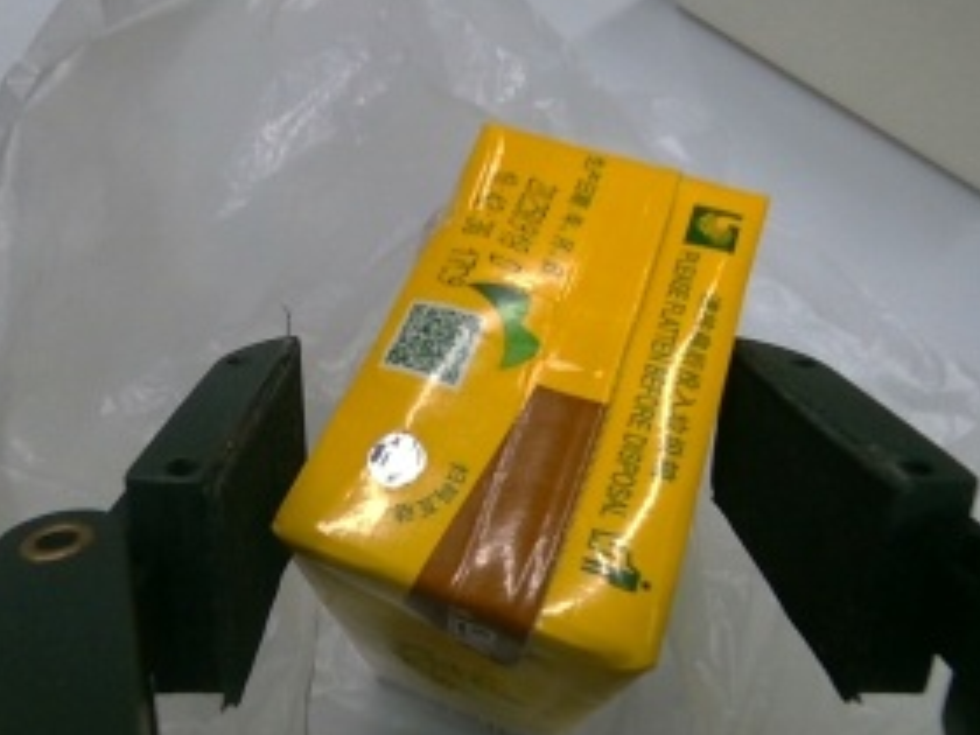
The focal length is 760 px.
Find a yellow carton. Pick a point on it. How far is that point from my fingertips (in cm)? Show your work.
Where the fingertips would meet: pixel (499, 400), depth ≈ 11.4 cm
Yellow carton: pixel (481, 523), depth ≈ 7.7 cm
Ahead = object depth - fingertip depth = 7.7 - 11.4 = -3.7 cm
Right of the fingertips ≈ -0.5 cm
Down from the fingertips ≈ 1.0 cm
Straight-line distance = sqrt(ahead^2 + right^2 + down^2) = sqrt((-3.7)^2 + (-0.5)^2 + 1.0^2) = 3.9 cm
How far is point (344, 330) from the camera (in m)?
0.21
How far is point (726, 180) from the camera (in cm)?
23.7
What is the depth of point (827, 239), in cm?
22.4
